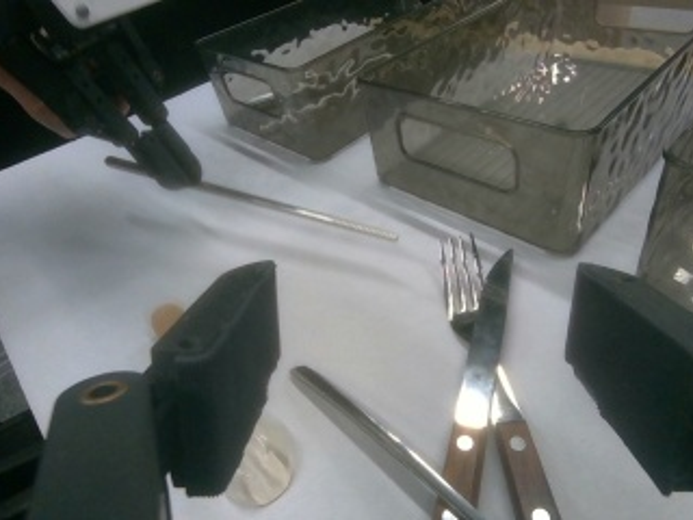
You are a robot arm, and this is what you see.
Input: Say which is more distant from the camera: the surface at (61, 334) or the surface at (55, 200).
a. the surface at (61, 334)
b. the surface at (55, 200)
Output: b
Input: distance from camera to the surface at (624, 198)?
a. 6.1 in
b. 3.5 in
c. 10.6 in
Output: c
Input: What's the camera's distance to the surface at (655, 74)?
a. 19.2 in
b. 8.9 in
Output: b
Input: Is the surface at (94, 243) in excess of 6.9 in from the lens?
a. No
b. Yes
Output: b
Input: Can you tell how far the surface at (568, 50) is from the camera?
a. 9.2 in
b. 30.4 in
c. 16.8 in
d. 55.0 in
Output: c
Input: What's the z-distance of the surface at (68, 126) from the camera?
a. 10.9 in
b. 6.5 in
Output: a
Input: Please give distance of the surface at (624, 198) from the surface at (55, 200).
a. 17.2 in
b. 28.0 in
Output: a
